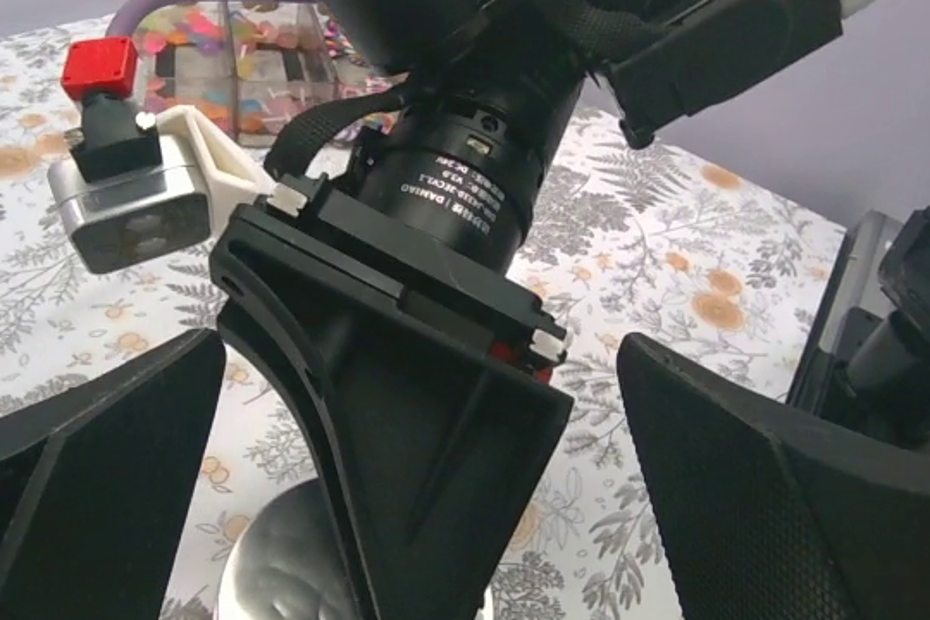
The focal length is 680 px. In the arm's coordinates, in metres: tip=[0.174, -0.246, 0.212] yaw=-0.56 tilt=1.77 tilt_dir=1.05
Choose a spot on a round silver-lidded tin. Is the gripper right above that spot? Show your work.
Round silver-lidded tin: at (285, 617)
Where the gripper would land: (386, 450)
Offset right in the image ≈ -0.019 m
Offset up in the image ≈ -0.018 m
Image right, in the arm's axes = (cos(yaw), sin(yaw)) = (cos(-0.56), sin(-0.56)) = (0.847, -0.531)
Image up, in the arm's axes = (-sin(yaw), cos(yaw)) = (0.531, 0.847)
Move = offset right * image right + offset up * image up = -0.019 * (0.847, -0.531) + (-0.018) * (0.531, 0.847) = (-0.026, -0.005) m
Target = tip + move = (0.174, -0.246) + (-0.026, -0.005) = (0.148, -0.251) m
Length of the move = sqrt((-0.026)^2 + (-0.005)^2) = 0.026 m
Lined up (within 0.02 m)? 0.026 >= 0.02, so no
